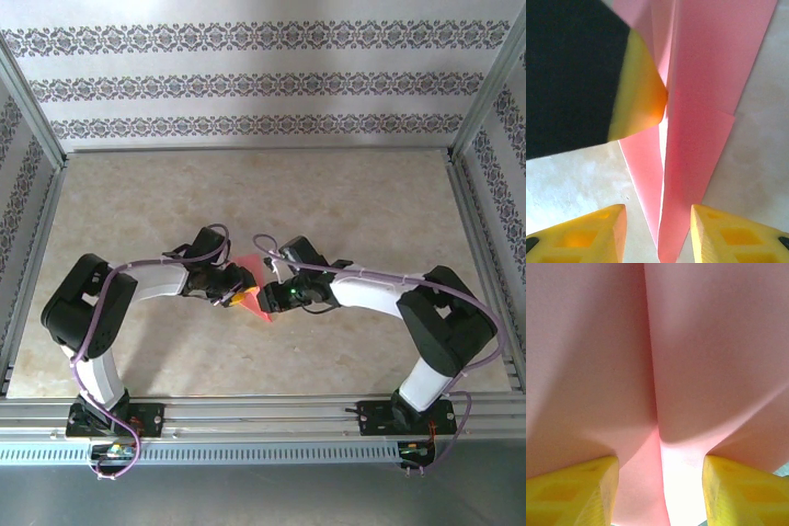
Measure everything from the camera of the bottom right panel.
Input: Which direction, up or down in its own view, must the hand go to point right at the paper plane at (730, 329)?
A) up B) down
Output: A
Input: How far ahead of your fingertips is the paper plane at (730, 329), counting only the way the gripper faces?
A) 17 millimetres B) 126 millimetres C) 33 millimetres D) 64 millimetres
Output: A
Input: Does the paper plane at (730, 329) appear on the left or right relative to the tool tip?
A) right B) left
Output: A
